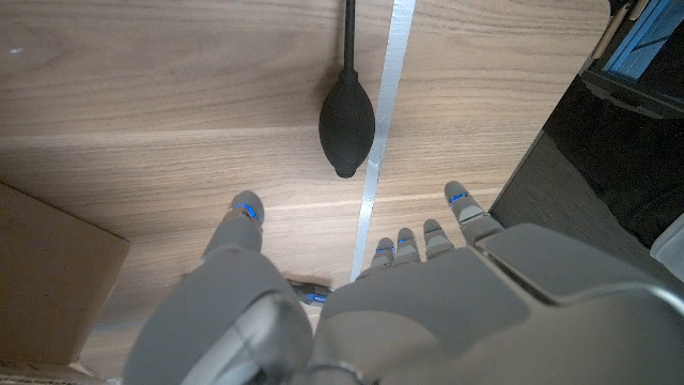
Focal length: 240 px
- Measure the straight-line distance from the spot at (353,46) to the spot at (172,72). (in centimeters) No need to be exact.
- Around 15 cm
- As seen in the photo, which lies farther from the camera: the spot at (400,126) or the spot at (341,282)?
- The spot at (341,282)
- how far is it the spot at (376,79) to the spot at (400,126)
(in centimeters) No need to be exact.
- Around 6 cm
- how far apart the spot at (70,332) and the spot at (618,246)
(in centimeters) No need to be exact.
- Around 184 cm
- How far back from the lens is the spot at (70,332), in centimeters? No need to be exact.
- Around 23 cm
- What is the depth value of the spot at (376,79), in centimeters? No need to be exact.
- Around 23 cm
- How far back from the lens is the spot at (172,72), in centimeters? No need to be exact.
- Around 20 cm
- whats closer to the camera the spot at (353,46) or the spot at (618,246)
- The spot at (353,46)
